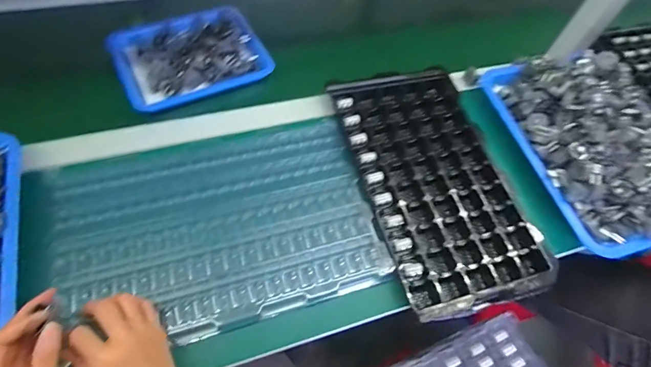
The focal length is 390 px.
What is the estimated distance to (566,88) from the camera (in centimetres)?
56.0

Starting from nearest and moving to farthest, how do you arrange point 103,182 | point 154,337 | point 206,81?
point 154,337
point 103,182
point 206,81

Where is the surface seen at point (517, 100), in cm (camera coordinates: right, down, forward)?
(29.9, -13.0, 60.6)

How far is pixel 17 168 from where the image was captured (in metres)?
0.463

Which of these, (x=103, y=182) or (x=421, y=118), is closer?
(x=103, y=182)

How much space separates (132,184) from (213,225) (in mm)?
121

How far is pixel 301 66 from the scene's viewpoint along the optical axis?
1.009 metres

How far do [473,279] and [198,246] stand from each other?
1.115 feet

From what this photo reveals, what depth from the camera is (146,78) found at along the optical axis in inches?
22.95

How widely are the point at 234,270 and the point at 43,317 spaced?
0.179 meters

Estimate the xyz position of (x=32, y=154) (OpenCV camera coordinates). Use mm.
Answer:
(-374, -37, 494)

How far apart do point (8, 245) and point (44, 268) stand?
0.044m

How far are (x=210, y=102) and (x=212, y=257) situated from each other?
275mm

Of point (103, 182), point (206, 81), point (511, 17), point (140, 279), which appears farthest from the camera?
point (511, 17)

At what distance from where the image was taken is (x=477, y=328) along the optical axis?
584 millimetres

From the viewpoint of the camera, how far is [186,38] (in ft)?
2.128

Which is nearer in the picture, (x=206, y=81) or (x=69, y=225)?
(x=69, y=225)

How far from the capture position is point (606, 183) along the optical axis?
0.534 meters

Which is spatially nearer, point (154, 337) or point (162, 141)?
point (154, 337)

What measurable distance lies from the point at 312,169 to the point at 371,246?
0.427ft

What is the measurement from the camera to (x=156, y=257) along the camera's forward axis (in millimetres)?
448

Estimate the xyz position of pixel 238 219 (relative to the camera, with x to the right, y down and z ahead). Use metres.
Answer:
(-0.107, 0.044, 0.477)

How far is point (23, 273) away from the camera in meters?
0.417
